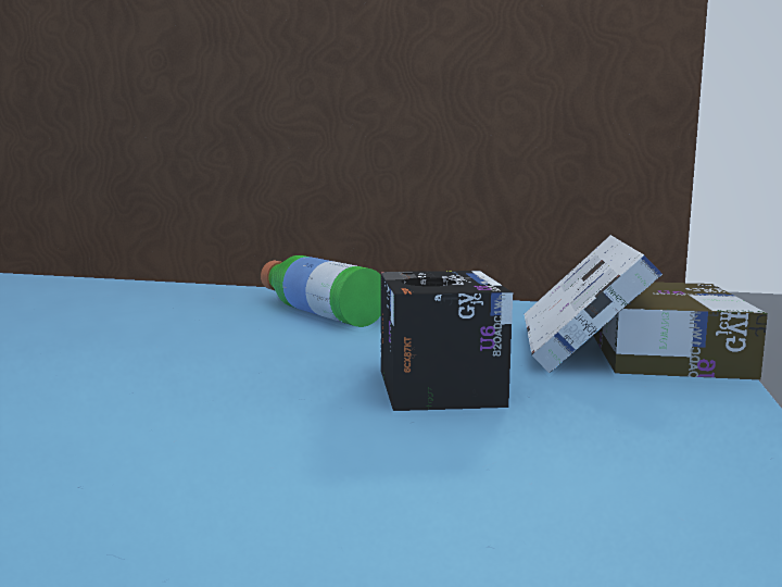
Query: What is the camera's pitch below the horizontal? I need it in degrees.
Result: 10
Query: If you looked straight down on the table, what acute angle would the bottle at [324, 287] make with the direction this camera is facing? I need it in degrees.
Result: 38
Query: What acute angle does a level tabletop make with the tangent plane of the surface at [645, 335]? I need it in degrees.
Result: 90
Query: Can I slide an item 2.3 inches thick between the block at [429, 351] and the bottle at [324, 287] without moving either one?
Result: yes
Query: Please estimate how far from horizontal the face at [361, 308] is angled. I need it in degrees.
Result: 90
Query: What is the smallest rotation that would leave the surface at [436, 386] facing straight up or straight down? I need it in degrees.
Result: 90
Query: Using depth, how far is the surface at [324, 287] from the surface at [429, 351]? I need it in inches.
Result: 8.8
